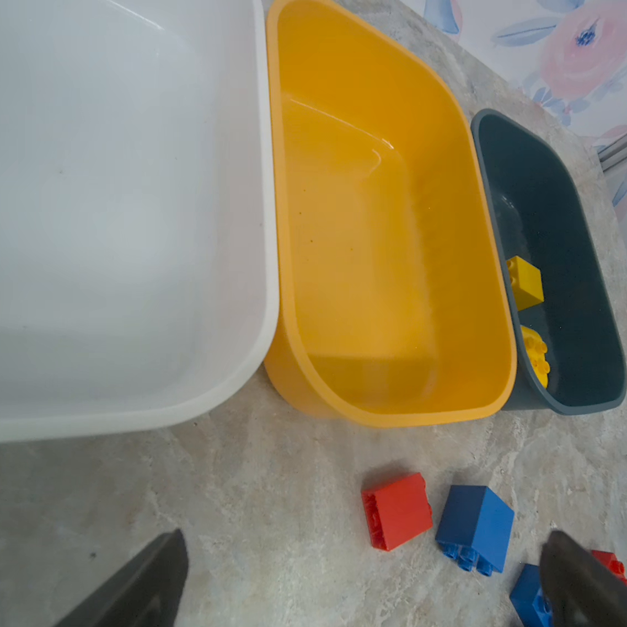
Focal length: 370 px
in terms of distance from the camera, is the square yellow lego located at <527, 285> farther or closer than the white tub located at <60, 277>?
Farther
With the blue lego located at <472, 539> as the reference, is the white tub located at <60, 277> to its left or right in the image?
Left
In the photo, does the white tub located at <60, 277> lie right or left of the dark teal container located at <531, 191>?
Left
